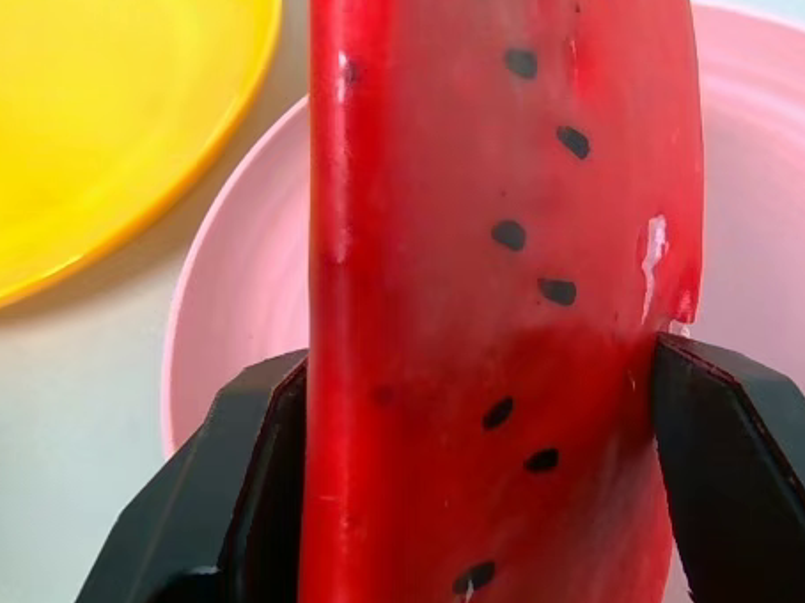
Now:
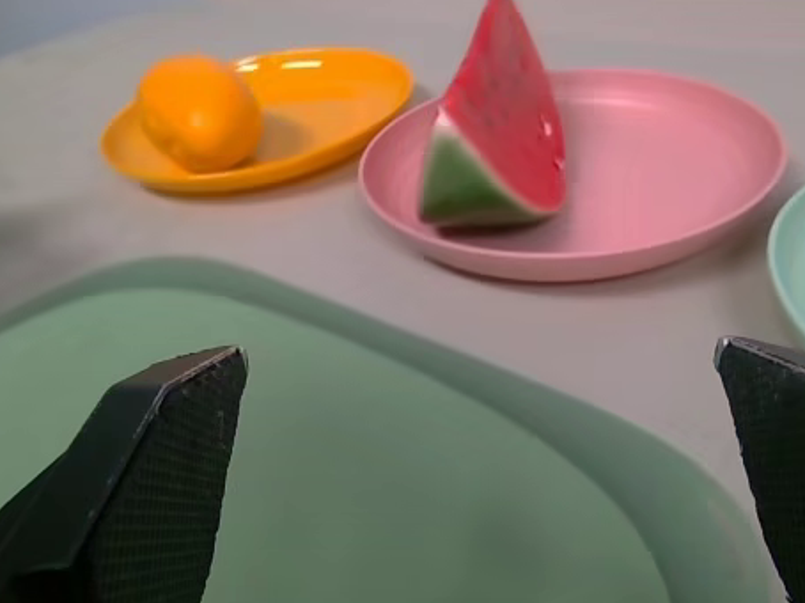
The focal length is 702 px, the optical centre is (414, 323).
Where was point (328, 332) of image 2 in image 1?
out of view
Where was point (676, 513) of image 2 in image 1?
out of view
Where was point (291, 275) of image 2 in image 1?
hidden
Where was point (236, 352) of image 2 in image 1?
on the gripper
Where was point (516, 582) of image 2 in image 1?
out of view
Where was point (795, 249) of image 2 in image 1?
out of view
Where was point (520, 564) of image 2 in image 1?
out of view
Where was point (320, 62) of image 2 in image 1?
out of view
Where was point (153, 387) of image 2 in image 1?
on the gripper
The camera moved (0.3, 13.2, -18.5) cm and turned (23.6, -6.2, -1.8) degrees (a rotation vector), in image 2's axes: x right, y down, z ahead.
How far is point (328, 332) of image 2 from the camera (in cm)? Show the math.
Match in image 1: out of view, so can't triangulate
Depth by eye: about 27.1 cm
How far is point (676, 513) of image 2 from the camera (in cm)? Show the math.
Match in image 1: out of view, so can't triangulate
Depth by eye: about 18.5 cm
